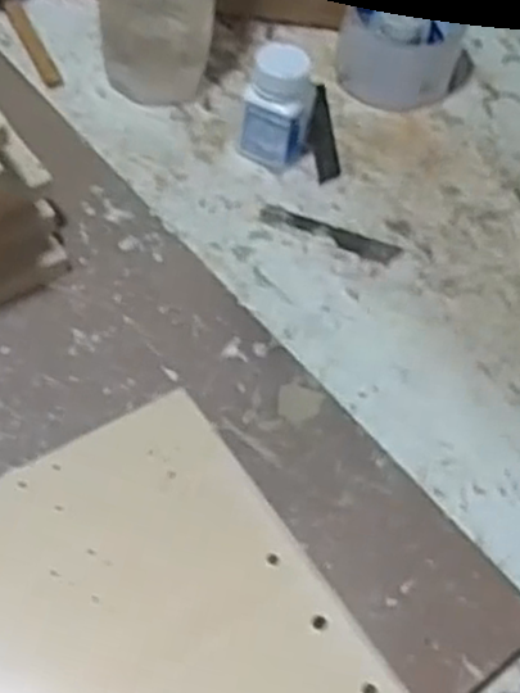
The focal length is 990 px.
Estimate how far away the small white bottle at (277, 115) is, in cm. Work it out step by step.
Edge pixels: (290, 43), (264, 166)
Physical size ≈ 8.1 cm
Size in pixels = √((290 - 264)² + (166 - 43)²) = 126 px
Distance = focal length · physical size / size in pixels = 990 · 8.1 / 126 = 63.6 cm
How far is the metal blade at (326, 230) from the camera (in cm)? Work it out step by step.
Edge pixels: (260, 211), (396, 258)
Physical size ≈ 9.0 cm
Size in pixels = √((396 - 260)² + (258 - 211)²) = 144 px
Distance = focal length · physical size / size in pixels = 990 · 9.0 / 144 = 61.9 cm
